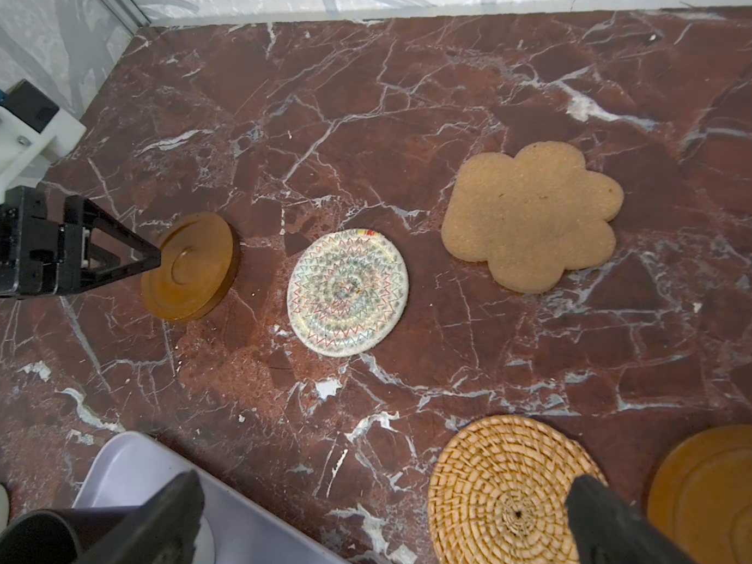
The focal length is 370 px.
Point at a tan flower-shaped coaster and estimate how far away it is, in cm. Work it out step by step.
Position in the image: (532, 207)
Edge pixels: (453, 190), (614, 239)
Size in pixels = √((614 - 453)² + (239 - 190)²) = 168 px
Actual size ≈ 12.0 cm
Depth = focal length · actual size / size in pixels = 370 · 12.0 / 168 = 26.4 cm
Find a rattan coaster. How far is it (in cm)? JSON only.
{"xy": [507, 469], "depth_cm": 22.6}
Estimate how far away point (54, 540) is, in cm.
22.2
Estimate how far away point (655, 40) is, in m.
0.301
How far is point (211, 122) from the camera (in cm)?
45.0
